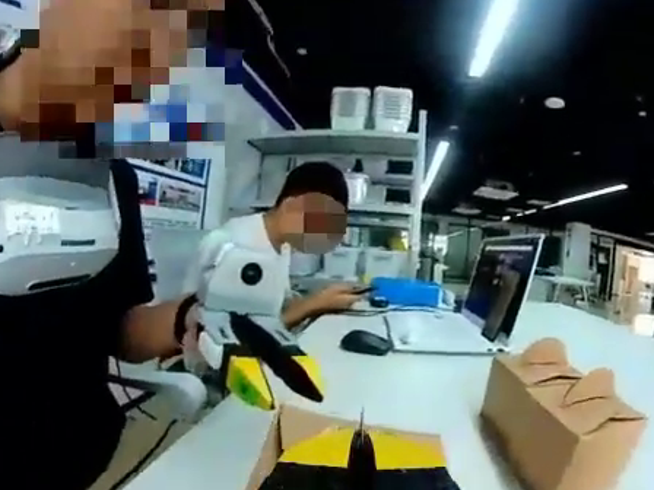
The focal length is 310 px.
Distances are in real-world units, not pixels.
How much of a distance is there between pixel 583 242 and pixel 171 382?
5.85 metres

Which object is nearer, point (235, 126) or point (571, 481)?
point (571, 481)

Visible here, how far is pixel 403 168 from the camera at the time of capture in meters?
3.79

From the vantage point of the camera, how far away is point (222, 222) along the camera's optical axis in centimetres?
239.6

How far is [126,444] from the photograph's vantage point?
31.2 cm

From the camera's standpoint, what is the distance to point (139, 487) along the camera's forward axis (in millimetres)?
158

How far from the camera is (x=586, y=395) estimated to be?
16.4cm

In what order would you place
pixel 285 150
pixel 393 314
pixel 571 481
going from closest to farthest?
pixel 571 481 → pixel 393 314 → pixel 285 150

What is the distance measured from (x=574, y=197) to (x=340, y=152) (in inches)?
162.37

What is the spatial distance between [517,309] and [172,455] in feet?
2.06

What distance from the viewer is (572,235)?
4.08m

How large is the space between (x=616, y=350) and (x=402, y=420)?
2.290ft

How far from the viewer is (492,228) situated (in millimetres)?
5236

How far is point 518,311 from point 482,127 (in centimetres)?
366.9

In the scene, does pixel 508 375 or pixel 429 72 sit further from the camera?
pixel 429 72

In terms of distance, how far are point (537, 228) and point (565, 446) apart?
19.775 ft

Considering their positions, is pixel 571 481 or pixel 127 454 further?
pixel 127 454

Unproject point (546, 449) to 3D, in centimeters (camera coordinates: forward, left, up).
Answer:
(15.6, -17.2, -15.8)

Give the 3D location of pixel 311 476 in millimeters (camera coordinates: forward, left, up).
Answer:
(66, 6, -62)

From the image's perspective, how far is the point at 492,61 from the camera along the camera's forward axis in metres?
2.08

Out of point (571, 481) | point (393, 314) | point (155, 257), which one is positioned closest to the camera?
point (571, 481)

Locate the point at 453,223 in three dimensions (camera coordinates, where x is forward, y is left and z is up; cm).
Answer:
(554.0, -239.1, 45.3)

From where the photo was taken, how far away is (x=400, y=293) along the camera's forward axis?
3.518ft
